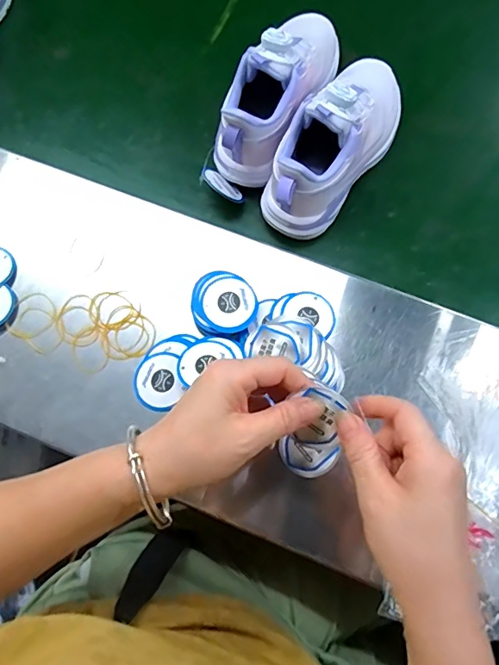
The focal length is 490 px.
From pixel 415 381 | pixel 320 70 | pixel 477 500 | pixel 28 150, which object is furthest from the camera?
pixel 28 150

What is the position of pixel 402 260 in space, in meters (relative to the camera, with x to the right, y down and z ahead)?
(0.154, -0.073, 0.479)

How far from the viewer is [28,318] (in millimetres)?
451

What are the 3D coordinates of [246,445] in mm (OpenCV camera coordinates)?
(-2, 67, 297)

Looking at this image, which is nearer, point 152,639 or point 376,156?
point 152,639

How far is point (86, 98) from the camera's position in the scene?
0.540m

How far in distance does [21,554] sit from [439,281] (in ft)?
1.326

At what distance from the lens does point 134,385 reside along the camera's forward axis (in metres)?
0.428

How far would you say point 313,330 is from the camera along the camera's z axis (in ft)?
1.391

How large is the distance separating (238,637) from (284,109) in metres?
0.456

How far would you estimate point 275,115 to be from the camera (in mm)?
441

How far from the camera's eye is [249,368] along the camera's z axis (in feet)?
1.014

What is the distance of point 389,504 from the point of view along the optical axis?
0.274m

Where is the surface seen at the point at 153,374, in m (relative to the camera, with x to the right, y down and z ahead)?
(-0.082, 0.035, 0.429)

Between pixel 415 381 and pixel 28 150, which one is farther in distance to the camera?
pixel 28 150

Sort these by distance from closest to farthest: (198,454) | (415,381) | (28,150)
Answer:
(198,454)
(415,381)
(28,150)

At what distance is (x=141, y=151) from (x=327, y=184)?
21.8cm

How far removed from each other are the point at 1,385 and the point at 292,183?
0.307 meters

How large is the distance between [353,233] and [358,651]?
41.3 cm

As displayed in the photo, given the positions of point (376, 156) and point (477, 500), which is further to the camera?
point (376, 156)

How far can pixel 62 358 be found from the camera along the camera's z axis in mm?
437

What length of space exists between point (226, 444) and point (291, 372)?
64 millimetres

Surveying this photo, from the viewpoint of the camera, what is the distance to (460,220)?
1.578 feet
